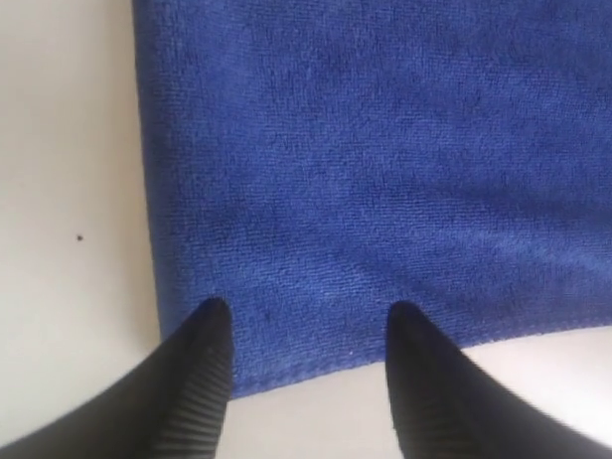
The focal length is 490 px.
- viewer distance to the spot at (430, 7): 0.162 m.
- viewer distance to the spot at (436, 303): 0.171 m.
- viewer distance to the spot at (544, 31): 0.169 m.
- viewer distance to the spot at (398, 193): 0.164 m.
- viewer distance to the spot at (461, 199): 0.169 m.
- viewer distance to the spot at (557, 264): 0.179 m.
